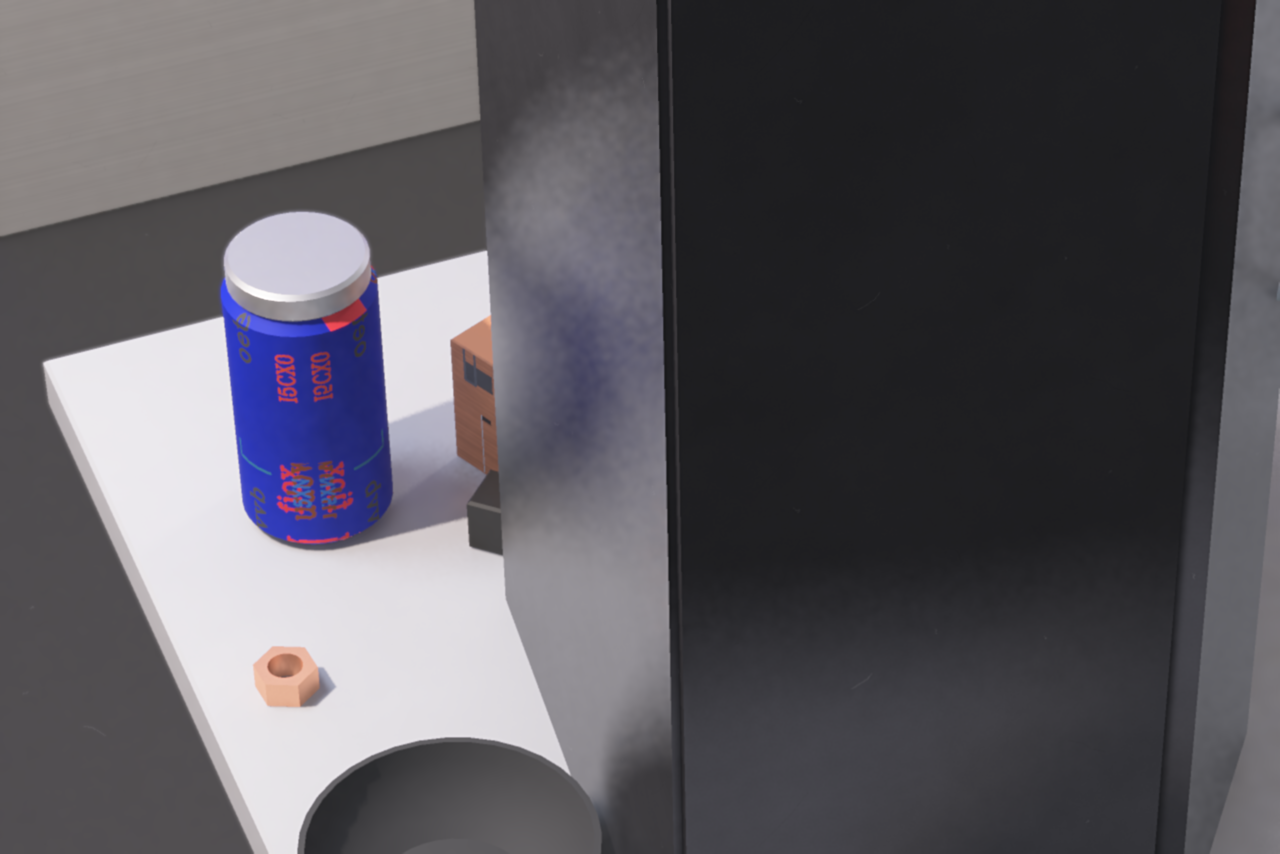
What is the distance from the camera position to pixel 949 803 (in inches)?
68.26

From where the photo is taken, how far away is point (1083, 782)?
5.732ft

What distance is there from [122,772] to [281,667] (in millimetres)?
1132

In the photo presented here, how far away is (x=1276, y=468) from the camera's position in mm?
2083

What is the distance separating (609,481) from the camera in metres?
1.707

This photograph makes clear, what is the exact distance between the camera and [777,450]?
1.593 meters

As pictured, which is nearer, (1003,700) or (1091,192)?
(1091,192)

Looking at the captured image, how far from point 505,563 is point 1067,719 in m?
0.367

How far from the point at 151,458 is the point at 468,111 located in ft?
5.220

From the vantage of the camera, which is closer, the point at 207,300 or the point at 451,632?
the point at 451,632

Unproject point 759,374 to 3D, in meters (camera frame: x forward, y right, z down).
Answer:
(1.568, 0.043, -0.019)

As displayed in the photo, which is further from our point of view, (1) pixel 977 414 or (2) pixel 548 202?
(2) pixel 548 202

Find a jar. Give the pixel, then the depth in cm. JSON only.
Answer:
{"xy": [307, 377], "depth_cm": 198.2}

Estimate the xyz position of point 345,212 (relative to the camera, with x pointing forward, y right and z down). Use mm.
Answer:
(3589, -242, -176)

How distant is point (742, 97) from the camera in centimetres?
148.8

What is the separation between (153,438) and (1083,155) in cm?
70.1

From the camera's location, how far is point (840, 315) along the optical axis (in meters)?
1.561

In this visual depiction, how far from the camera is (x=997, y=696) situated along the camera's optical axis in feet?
5.588
